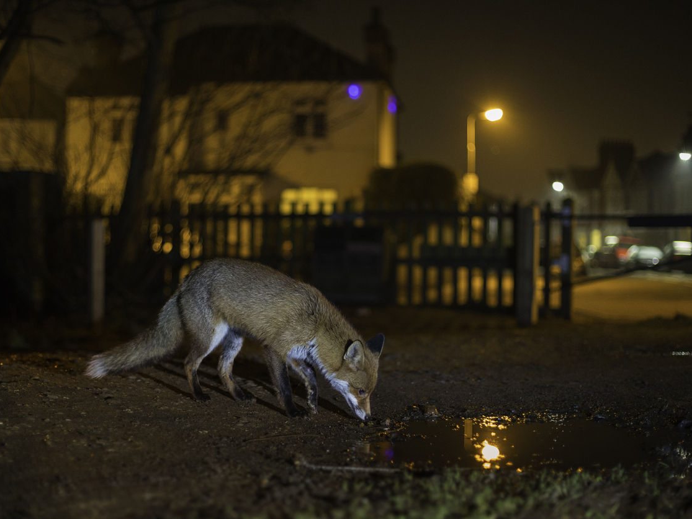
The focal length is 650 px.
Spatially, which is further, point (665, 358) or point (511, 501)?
point (665, 358)

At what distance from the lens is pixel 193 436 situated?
4445 millimetres

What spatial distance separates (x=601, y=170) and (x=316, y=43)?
43.6 meters

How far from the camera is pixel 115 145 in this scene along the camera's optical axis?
38.2 feet

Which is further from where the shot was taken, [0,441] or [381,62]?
[381,62]

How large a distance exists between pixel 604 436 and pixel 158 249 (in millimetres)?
9047

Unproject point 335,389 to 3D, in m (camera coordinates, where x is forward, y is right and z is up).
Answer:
(5.33, -0.09, -1.07)

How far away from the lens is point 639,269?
9543 mm

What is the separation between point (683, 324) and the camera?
959cm

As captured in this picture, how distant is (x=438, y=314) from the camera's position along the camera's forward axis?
446 inches

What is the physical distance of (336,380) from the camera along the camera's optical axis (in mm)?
5100

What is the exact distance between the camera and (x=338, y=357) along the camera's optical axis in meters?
5.08

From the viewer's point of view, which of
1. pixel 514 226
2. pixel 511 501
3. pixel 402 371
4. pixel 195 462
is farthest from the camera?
pixel 514 226

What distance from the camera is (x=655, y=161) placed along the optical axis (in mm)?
30219

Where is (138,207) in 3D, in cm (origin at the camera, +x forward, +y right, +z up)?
(1102, -352, 88)

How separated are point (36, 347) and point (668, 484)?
7717mm

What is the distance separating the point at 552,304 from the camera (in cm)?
1347

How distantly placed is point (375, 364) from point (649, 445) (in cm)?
201

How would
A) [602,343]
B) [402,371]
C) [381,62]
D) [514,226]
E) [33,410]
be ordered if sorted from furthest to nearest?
1. [381,62]
2. [514,226]
3. [602,343]
4. [402,371]
5. [33,410]

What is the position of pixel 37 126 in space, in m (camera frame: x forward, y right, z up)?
(11.47, -5.44, 2.35)

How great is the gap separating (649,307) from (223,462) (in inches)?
431

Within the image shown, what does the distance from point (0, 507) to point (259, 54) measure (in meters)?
10.7

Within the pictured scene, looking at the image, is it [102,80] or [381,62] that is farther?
[381,62]
